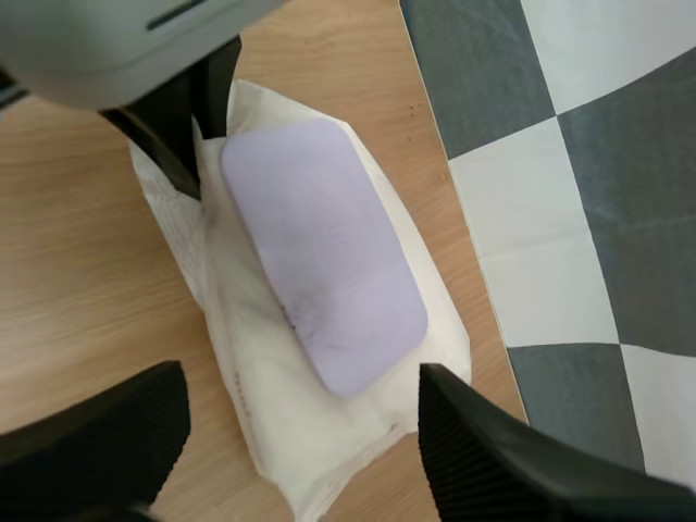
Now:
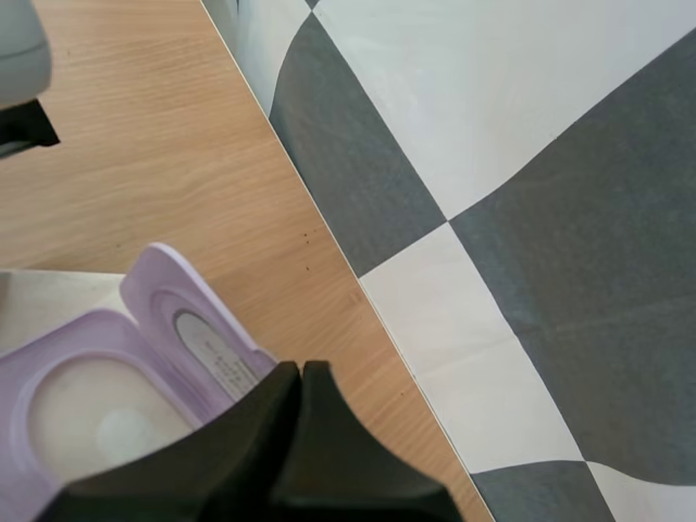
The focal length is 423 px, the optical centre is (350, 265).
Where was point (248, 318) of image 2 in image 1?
hidden
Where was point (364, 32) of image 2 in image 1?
out of view
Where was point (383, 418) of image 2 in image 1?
[449, 285]
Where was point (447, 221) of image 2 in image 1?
[556, 115]
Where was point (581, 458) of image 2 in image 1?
[616, 341]
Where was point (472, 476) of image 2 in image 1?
[508, 350]
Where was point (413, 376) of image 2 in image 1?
[477, 257]
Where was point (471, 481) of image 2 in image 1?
[506, 353]
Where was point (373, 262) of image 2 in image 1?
[468, 146]
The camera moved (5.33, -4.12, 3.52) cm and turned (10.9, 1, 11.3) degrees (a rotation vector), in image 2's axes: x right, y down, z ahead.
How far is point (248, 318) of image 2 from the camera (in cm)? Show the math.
Match in image 1: hidden, so can't triangulate
Depth ≈ 25.9 cm
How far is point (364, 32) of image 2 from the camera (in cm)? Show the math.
Match in image 1: out of view, so can't triangulate
Depth ≈ 24.6 cm
